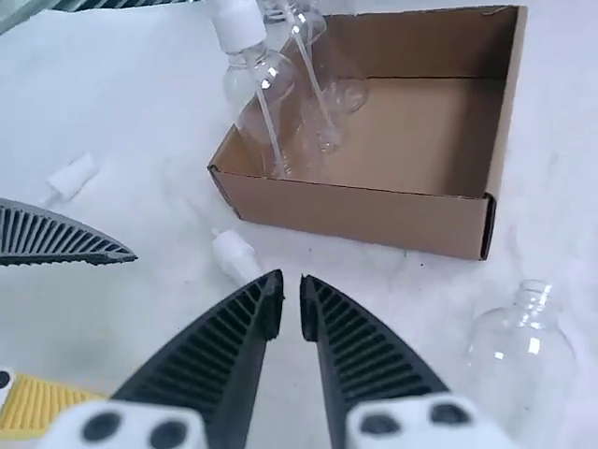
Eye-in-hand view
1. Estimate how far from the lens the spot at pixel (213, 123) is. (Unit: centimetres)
About 35.5 cm.
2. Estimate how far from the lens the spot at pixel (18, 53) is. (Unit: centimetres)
About 55.4 cm.
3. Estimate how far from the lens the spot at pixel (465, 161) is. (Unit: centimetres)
About 26.2 cm.
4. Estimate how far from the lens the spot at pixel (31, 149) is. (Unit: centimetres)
About 40.2 cm.
